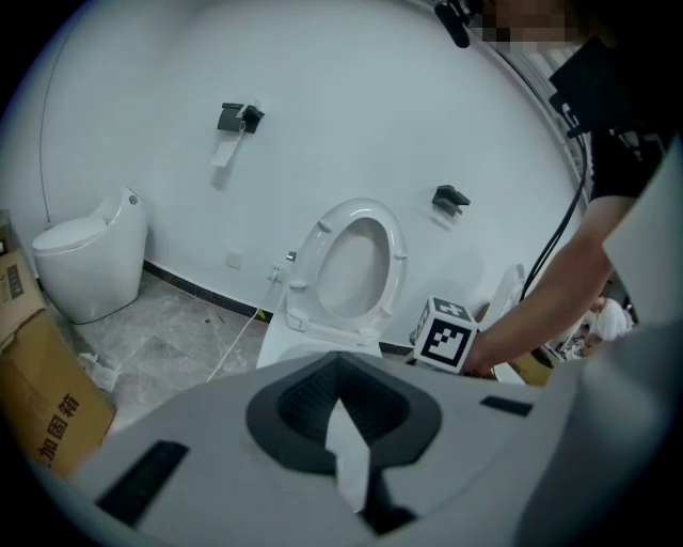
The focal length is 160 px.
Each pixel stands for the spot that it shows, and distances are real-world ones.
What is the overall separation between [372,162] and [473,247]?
81.9 cm

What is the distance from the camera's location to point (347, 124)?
605 millimetres

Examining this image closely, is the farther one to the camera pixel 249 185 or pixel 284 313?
pixel 249 185

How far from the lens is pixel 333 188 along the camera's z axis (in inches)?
28.03

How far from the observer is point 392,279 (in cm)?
48.9

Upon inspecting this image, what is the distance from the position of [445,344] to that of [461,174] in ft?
3.35

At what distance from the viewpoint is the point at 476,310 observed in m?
1.06

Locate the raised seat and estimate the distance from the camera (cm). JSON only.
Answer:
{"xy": [397, 253], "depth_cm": 49.2}

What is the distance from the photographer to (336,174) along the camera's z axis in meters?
0.69

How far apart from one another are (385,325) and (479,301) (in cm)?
107.2

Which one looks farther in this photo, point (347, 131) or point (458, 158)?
point (458, 158)

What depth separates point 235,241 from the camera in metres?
0.76

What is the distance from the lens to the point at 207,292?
2.751 ft

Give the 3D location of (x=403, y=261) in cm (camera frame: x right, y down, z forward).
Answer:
(20.5, -4.0, 50.4)

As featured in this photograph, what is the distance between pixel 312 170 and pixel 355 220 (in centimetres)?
42.9

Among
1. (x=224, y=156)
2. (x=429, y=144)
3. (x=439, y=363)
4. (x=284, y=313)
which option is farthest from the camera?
(x=429, y=144)

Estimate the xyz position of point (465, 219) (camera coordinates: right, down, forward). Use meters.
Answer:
(0.755, -0.326, 0.805)

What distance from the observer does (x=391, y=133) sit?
0.63m
